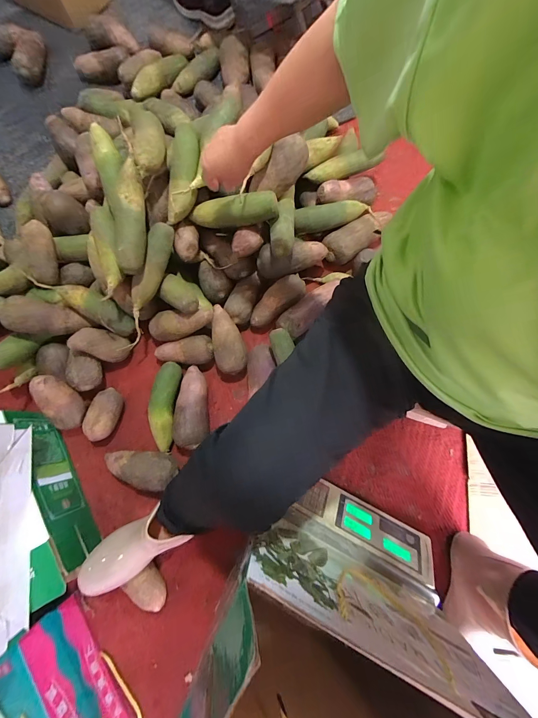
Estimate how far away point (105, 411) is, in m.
0.645
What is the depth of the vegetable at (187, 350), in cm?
69.9
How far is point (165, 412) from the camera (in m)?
0.647
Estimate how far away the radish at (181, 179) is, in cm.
60.8
